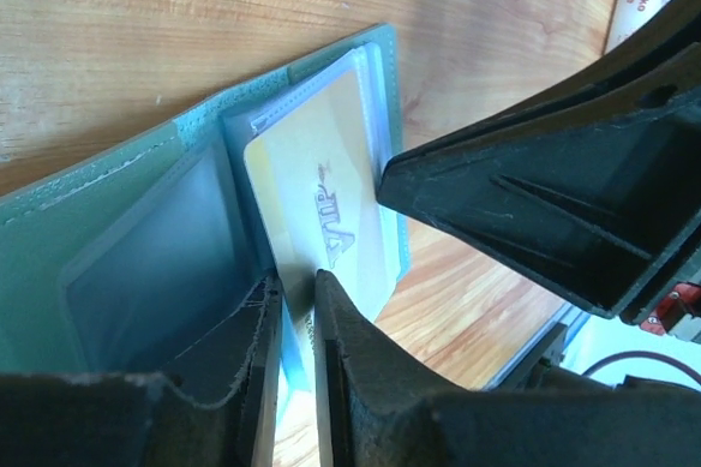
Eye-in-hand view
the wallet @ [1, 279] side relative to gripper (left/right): Left
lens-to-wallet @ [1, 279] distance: 3.8 in
